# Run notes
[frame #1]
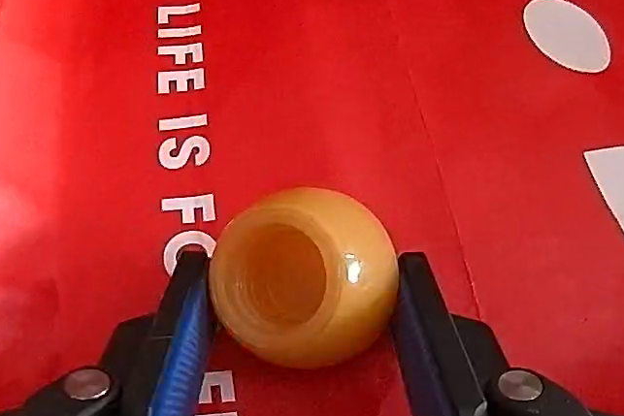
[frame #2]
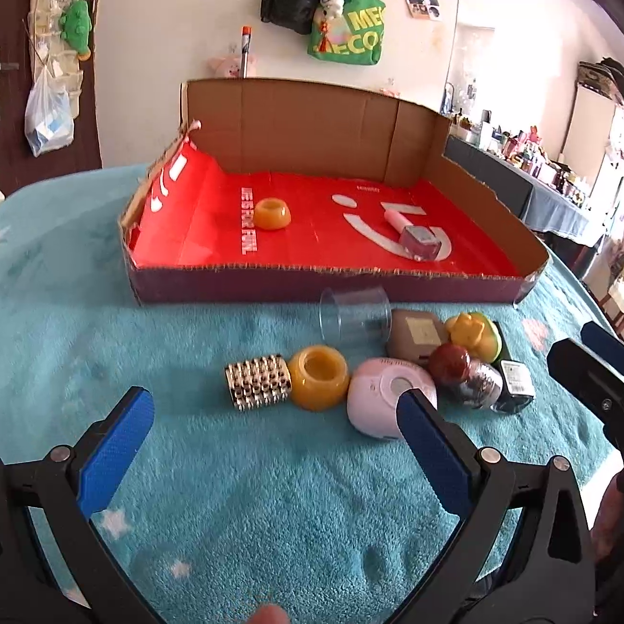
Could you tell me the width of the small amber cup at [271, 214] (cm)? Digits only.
3.5
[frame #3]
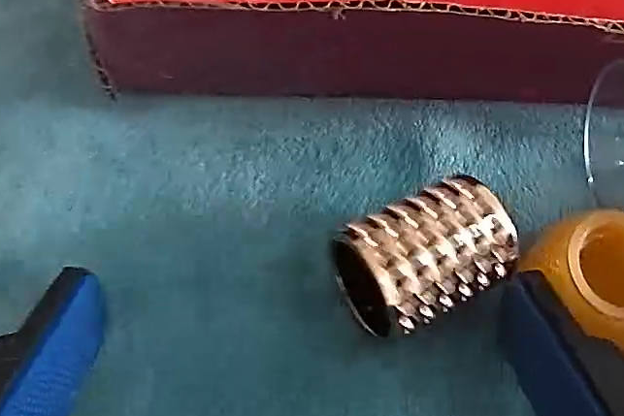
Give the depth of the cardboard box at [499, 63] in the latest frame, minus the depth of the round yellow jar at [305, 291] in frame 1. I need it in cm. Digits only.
3.6
